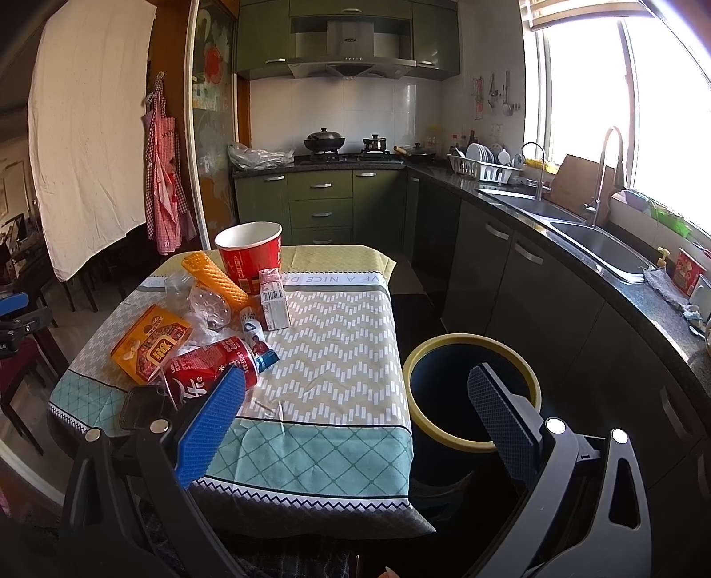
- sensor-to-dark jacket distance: can't see any dark jacket
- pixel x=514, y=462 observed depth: 6.5 cm
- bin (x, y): x=441, y=389
